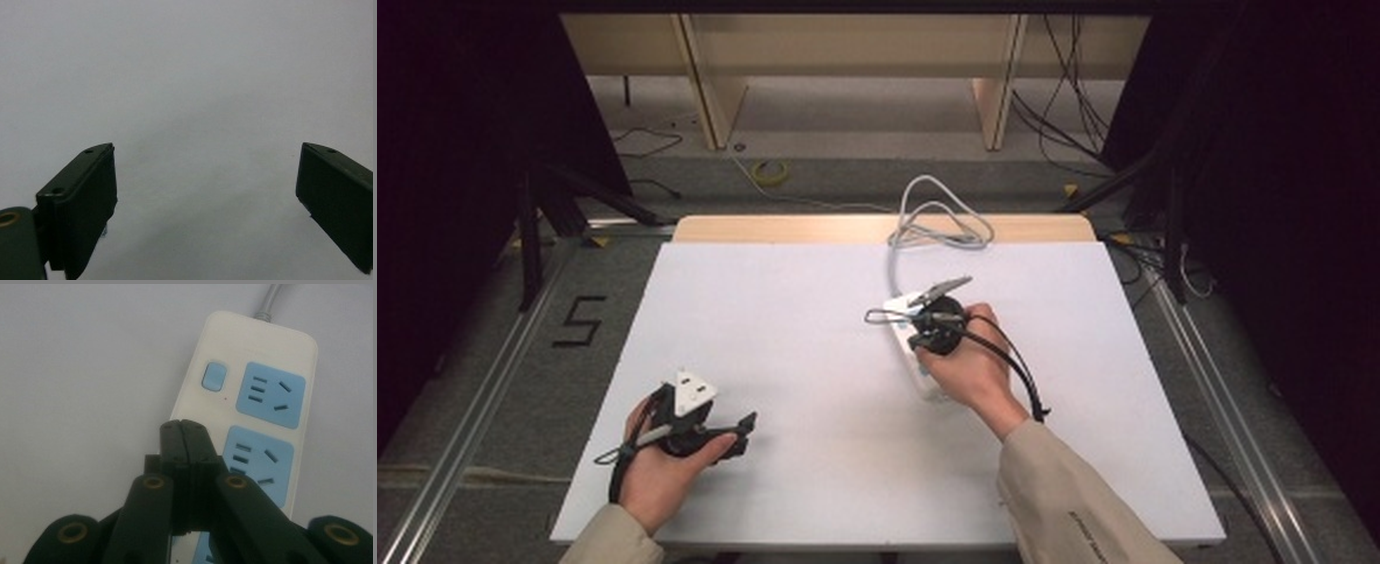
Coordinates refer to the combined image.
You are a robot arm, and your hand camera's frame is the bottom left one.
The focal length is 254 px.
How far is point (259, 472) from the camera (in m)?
0.126
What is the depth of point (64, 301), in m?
0.199
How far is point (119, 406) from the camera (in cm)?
16.9
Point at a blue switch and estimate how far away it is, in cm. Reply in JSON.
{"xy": [213, 376], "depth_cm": 14.5}
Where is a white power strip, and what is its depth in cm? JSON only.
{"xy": [238, 401], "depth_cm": 13.9}
